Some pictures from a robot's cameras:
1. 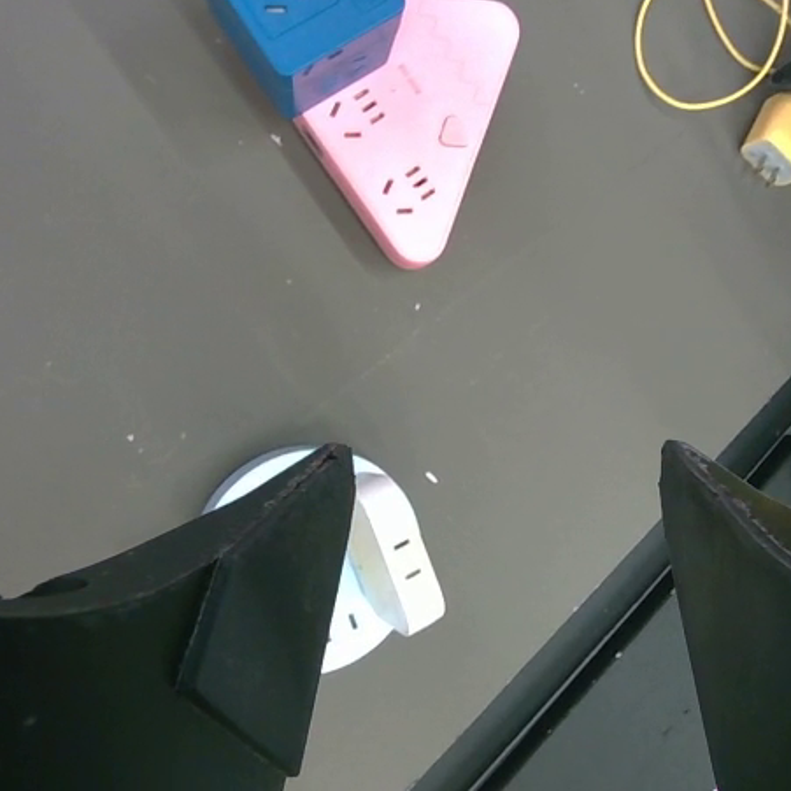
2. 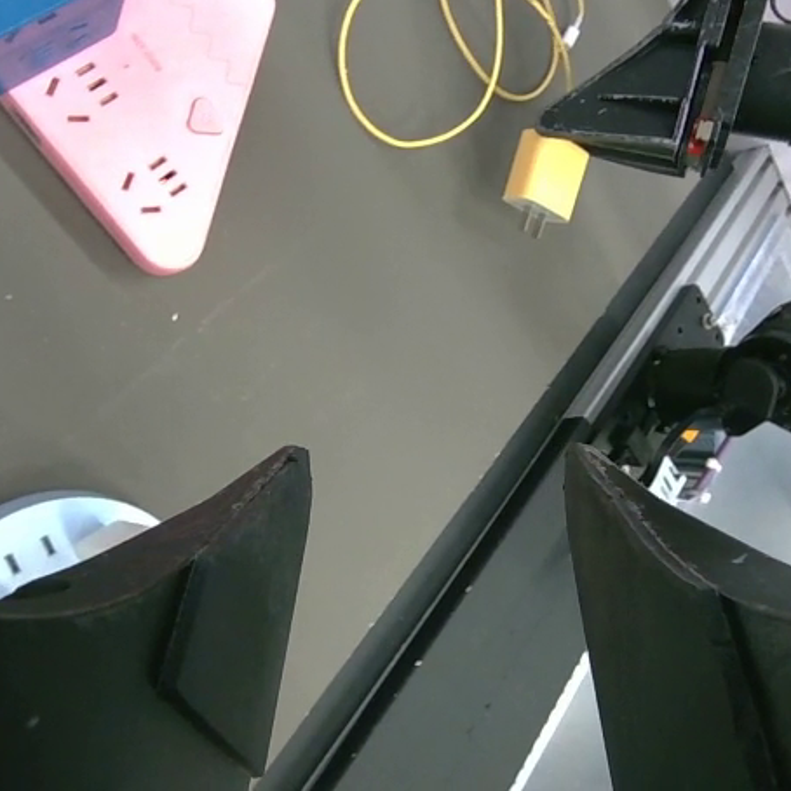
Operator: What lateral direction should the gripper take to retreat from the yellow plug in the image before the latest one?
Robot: left
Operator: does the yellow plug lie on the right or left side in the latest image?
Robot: right
